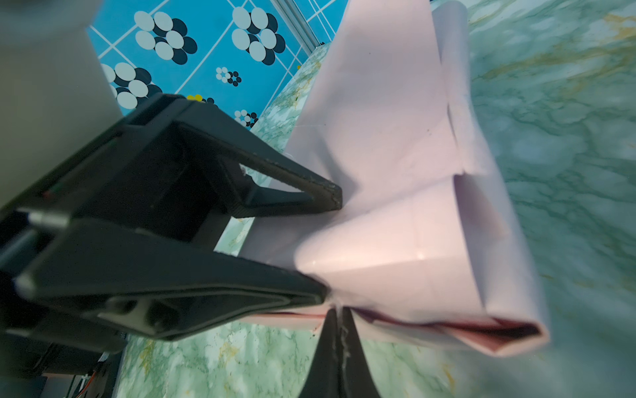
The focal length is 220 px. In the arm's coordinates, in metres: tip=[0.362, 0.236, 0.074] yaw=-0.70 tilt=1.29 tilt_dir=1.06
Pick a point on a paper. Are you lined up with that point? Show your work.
Paper: at (420, 254)
Going straight down, the gripper lands at: (334, 319)
Gap right in the image ~ 0.046 m
Gap up in the image ~ 0.002 m
Image right, in the arm's axes = (cos(yaw), sin(yaw)) = (cos(-0.70), sin(-0.70)) = (0.765, -0.644)
Image up, in the arm's axes = (-sin(yaw), cos(yaw)) = (0.644, 0.765)
Move = gap right * image right + gap up * image up = 0.046 * (0.765, -0.644) + 0.002 * (0.644, 0.765) = (0.036, -0.028) m
New position = tip + move = (0.362, 0.236) + (0.036, -0.028) = (0.398, 0.208) m
Length of the move = sqrt(0.036**2 + (-0.028)**2) = 0.046 m
Lined up (within 0.02 m)? 0.046 >= 0.02, so no
